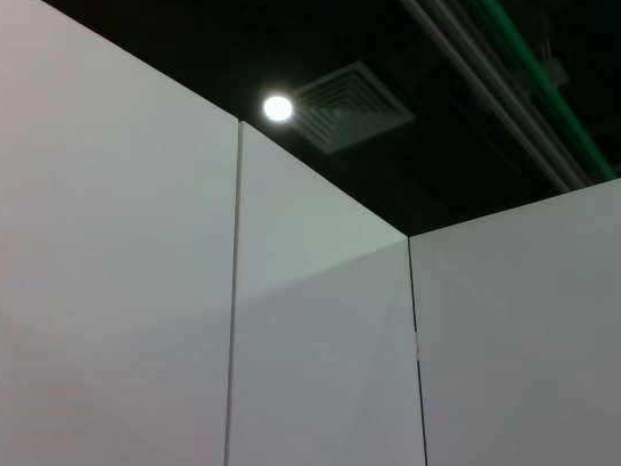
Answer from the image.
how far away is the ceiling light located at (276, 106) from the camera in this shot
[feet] 11.4 feet.
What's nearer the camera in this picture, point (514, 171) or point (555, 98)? Point (555, 98).
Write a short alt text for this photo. Upward view of plain white partition walls beneath a dark ceiling with a bright round light, a square vent and pipes.
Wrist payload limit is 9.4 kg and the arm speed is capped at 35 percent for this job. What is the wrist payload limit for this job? 9.4 kg
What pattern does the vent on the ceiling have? It has a pattern of nested squares, one inside another.
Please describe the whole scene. The camera is tilted upward at smooth white panels that meet in a corner. Above them is a dark, open ceiling with a lit round lamp next to a square vent. Some pipes, one of them green, run across the upper right.
